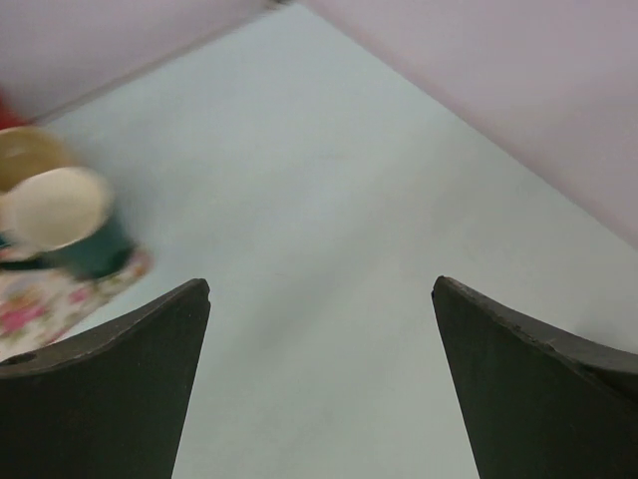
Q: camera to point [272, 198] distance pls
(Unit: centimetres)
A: 50.7 cm
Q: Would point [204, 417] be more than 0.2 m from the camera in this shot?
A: yes
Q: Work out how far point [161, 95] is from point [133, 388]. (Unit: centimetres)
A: 56.3 cm
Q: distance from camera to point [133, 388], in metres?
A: 0.091 m
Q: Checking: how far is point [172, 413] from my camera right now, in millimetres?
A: 113 mm
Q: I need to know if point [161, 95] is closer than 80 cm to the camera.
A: yes
